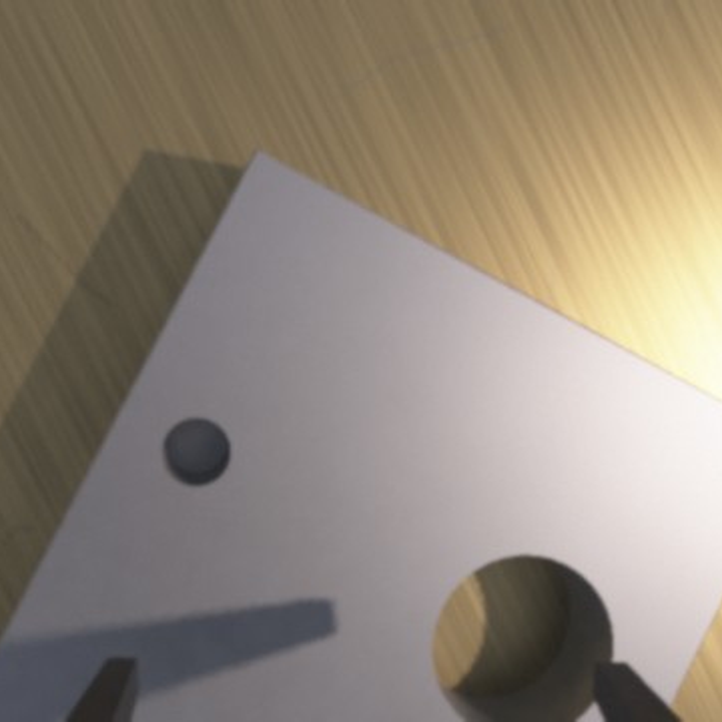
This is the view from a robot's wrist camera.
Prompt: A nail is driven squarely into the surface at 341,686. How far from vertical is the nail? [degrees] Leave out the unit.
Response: 0

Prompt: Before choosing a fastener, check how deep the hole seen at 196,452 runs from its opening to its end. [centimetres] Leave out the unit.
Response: 2.0

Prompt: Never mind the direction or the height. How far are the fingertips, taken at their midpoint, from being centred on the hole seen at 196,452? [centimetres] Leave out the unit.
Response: 3.7

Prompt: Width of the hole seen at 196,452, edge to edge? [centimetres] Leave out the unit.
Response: 1.2

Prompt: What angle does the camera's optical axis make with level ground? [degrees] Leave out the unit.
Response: 81

